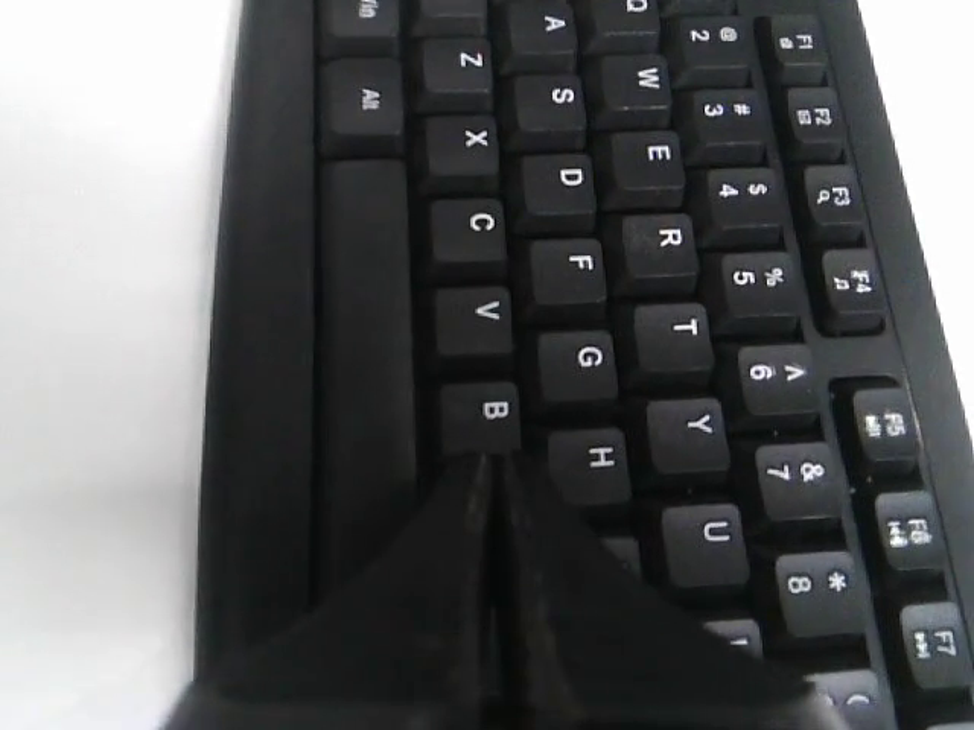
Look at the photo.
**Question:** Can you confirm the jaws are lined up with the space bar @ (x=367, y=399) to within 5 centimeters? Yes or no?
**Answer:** Yes

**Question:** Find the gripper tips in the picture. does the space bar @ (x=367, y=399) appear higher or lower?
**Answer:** Higher.

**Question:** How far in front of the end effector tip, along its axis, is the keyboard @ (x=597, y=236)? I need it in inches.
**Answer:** 1.9 inches forward.

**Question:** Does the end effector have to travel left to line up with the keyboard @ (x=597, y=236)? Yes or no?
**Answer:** No

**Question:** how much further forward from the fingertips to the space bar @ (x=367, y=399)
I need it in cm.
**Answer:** Roughly 2.3 centimeters.

